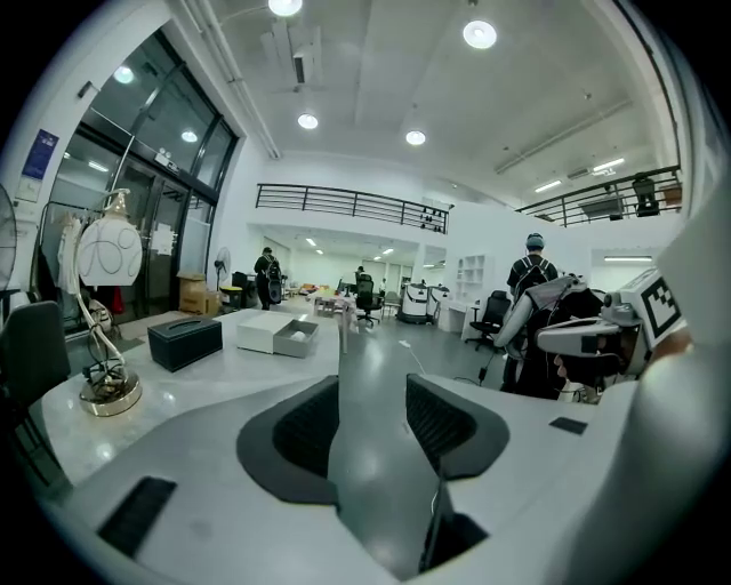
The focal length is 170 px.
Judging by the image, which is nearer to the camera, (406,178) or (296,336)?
(296,336)

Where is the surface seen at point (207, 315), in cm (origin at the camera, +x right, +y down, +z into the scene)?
(-292.5, 41.9, 246.1)

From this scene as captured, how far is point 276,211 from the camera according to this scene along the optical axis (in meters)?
4.28

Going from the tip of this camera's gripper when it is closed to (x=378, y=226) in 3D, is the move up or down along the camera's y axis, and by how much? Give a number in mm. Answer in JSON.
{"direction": "up", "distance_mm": 1935}

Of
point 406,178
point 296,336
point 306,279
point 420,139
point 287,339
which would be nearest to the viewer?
point 287,339

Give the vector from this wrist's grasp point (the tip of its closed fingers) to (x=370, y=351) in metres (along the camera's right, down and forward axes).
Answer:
(0.026, 0.775, 2.265)

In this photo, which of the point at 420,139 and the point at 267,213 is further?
the point at 267,213

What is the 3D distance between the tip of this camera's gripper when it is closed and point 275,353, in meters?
0.53

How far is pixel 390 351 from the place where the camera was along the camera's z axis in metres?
2.42

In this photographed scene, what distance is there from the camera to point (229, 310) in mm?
2965

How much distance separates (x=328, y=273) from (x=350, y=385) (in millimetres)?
6618

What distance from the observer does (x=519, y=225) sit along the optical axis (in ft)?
8.51

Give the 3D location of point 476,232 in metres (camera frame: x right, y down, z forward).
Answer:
(2.653, -1.480, 3.699)

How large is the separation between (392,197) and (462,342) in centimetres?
441.9

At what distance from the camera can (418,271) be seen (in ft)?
16.56

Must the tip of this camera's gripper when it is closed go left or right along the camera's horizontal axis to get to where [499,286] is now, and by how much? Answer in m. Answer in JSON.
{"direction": "right", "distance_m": 2.634}

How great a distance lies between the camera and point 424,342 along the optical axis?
2.95m

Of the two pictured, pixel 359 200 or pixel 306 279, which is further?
pixel 306 279

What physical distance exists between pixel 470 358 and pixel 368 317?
2288 mm

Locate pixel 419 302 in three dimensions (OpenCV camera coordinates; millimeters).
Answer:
(1316, 237, 4309)

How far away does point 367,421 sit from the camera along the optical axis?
3.484ft

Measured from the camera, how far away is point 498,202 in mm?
5357

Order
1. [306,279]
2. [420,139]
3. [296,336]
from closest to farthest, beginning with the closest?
[296,336], [420,139], [306,279]

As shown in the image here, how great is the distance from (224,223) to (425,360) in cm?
493.9

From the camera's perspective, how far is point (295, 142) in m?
3.90

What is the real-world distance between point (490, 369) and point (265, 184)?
21.828ft

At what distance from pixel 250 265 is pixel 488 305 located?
250.28 inches
